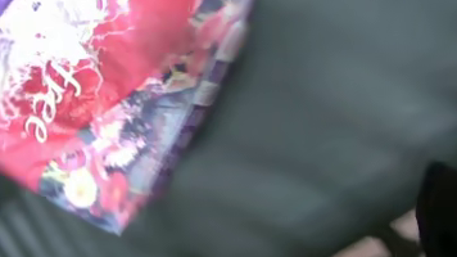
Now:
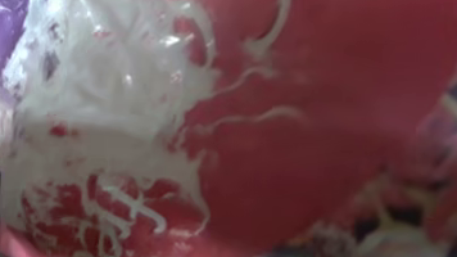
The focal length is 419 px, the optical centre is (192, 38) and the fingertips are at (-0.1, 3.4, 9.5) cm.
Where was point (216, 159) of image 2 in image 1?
[105, 50]
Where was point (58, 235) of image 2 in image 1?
[20, 107]
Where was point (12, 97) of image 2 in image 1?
[3, 32]
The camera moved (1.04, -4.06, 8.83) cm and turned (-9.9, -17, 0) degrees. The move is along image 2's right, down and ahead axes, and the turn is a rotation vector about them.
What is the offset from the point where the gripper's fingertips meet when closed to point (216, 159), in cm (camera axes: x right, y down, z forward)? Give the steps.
Same point in image 1: (105, 50)
Lens distortion: small
Without the rotation = (105, 50) rotated by (9.9, 17, 0) degrees = (231, -23)
Disparity in y = -23 - 159 = -182 px
Pixels from centre = -23 - 38 = -61 px
Depth = (focal length × move down - pixels from centre × move ahead) / disparity = (419 × (-4.06) - (-61) × 8.83) / (-182) = (-1701.14 - (-538.63)) / (-182) = -1162.51 / (-182) = 6.4 cm
Right of the camera = (x - centre x) × depth / focal length = (216 - 192) × 6.4 / 419 = 0.4 cm
Down from the camera = (y - centre y) × depth / focal length = (159 - 38) × 6.4 / 419 = 1.8 cm
From the fingertips = (right, down, depth) - fingertips = (0.4, 1.8, 6.4) - (-0.1, 3.4, 9.5) = (0.5, -1.6, -3.1) cm
Would closing now pinch that exact spot? no
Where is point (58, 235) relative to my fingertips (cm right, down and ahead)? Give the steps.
Same point in image 1: (20, 107)
Lens distortion: small
Without the rotation = (20, 107) rotated by (9.9, 17, 0) degrees = (154, 31)
Disparity in y = 31 - 235 = -204 px
Pixels from centre = 31 - 38 = -7 px
Depth = (focal length × move down - pixels from centre × move ahead) / disparity = (419 × (-4.06) - (-7) × 8.83) / (-204) = (-1701.14 - (-61.81)) / (-204) = -1639.33 / (-204) = 8.0 cm
Right of the camera = (x - centre x) × depth / focal length = (58 - 192) × 8.0 / 419 = -2.6 cm
Down from the camera = (y - centre y) × depth / focal length = (235 - 38) × 8.0 / 419 = 3.8 cm
From the fingertips = (right, down, depth) - fingertips = (-2.6, 3.8, 8.0) - (-0.1, 3.4, 9.5) = (-2.5, 0.4, -1.5) cm
Would closing now pinch that exact spot? maybe
